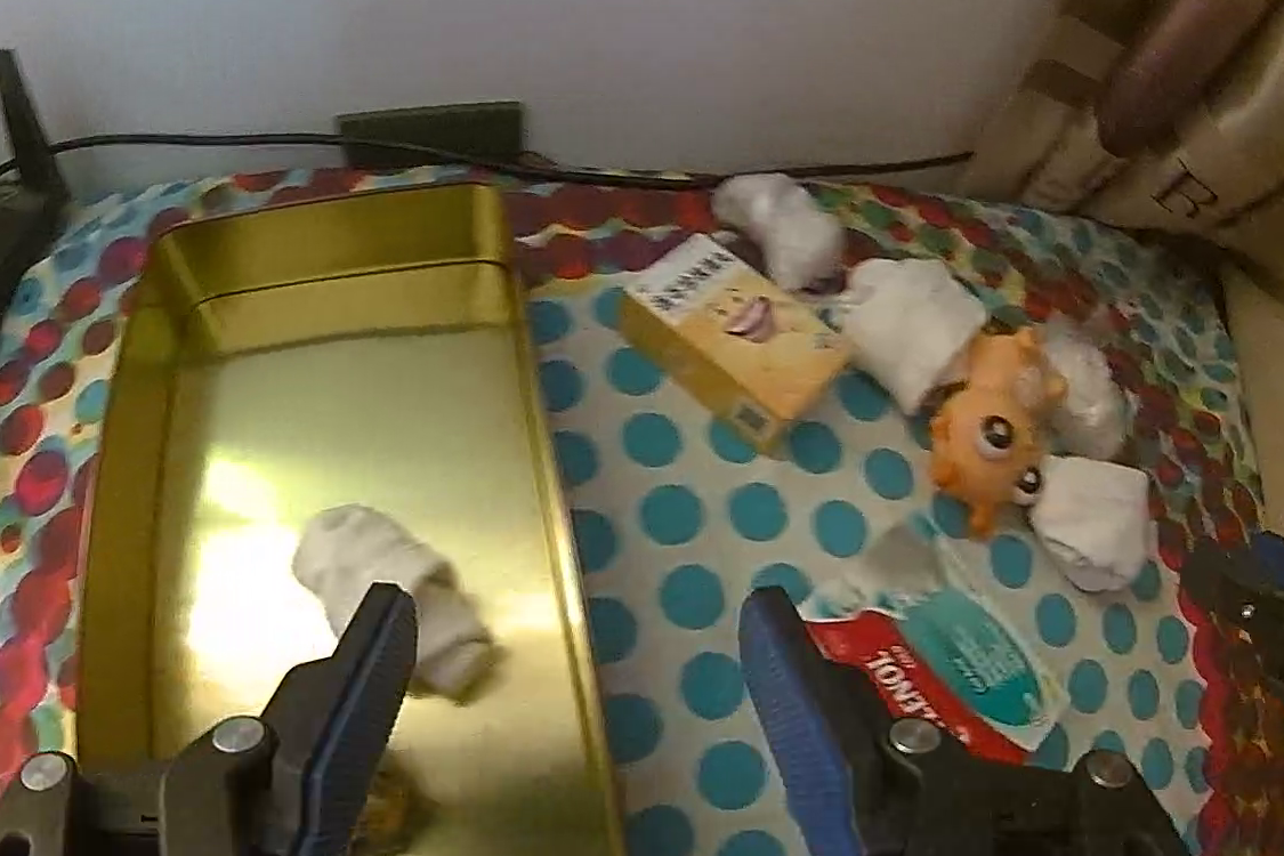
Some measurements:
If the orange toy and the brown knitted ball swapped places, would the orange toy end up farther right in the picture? no
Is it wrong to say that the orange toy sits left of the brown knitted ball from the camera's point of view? yes
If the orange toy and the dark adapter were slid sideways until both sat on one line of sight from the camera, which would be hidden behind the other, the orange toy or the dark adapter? the dark adapter
